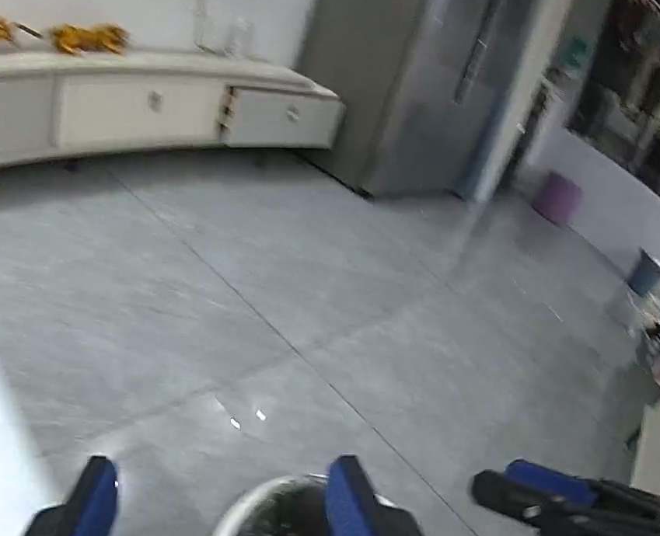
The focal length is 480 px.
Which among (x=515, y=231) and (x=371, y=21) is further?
(x=515, y=231)

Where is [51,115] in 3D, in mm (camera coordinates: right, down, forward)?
(-750, -464, 1137)

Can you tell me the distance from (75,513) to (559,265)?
288.1 centimetres

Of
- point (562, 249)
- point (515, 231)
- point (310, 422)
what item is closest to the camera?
point (310, 422)

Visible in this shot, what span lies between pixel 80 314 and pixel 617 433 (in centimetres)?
168.4

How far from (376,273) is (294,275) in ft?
1.049

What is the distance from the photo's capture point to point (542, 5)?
2196mm

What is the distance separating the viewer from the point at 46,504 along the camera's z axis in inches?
6.84

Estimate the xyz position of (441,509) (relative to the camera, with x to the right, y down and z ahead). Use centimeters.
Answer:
(23.7, 45.3, 83.2)

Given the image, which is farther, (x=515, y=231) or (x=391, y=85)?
(x=515, y=231)

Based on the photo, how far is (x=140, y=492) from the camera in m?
0.630

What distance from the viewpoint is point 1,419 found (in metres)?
0.198

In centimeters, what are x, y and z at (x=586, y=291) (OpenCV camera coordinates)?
(147.9, 7.6, 245.1)

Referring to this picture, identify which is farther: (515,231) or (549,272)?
(515,231)

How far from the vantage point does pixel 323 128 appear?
1966mm

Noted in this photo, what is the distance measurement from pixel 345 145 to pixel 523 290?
97.9cm

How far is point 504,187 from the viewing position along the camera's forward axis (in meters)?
3.497

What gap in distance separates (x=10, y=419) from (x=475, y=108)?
8.170 feet

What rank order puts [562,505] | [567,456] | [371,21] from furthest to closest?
[371,21], [567,456], [562,505]

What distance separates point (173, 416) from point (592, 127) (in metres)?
3.999

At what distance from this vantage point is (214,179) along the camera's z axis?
66.61 inches

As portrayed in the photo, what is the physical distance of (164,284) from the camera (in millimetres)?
1080

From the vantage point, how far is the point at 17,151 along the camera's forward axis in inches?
43.60
